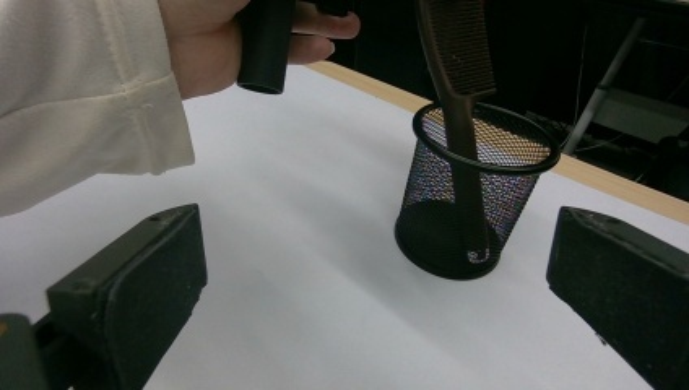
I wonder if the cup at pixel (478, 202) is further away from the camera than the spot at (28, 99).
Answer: yes
